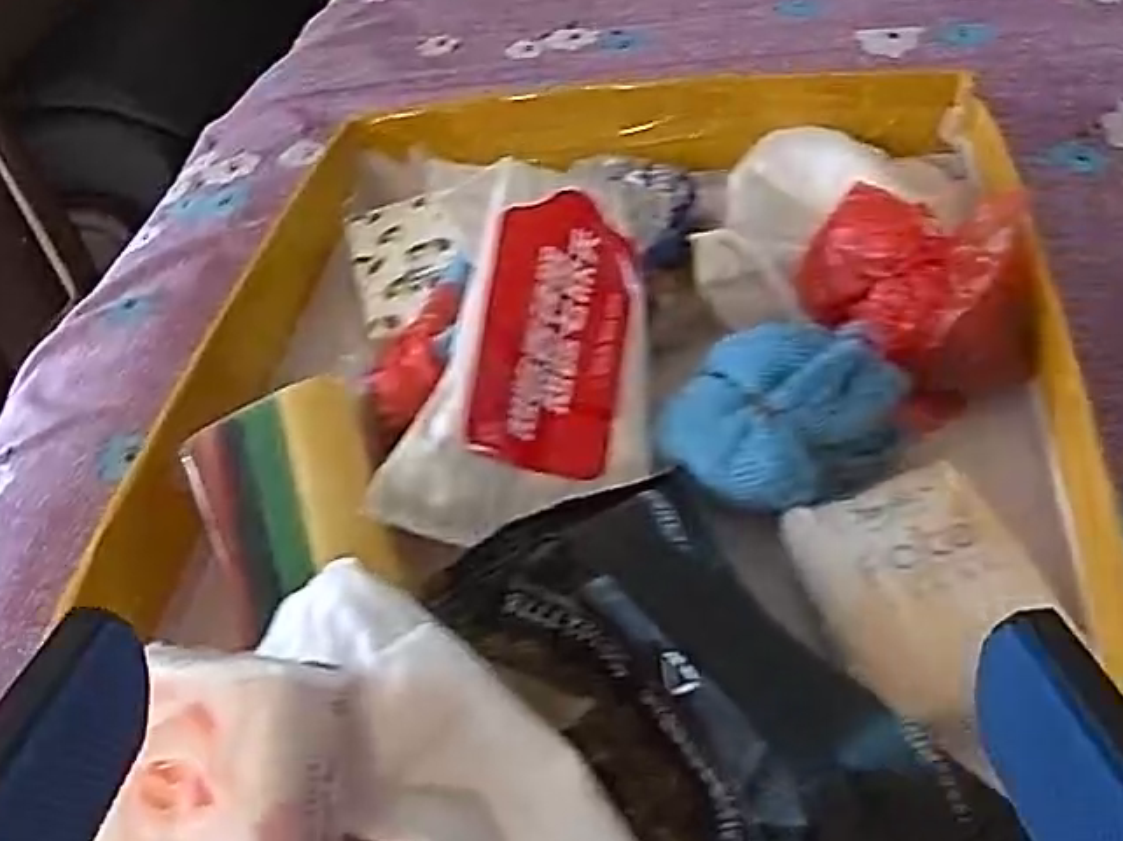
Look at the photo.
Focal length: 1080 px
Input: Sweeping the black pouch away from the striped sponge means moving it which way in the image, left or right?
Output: right
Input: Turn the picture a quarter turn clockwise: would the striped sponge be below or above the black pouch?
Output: above
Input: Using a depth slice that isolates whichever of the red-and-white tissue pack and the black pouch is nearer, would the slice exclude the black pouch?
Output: no
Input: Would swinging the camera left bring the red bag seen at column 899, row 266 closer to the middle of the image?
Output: no
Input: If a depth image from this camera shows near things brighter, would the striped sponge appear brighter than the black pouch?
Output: no
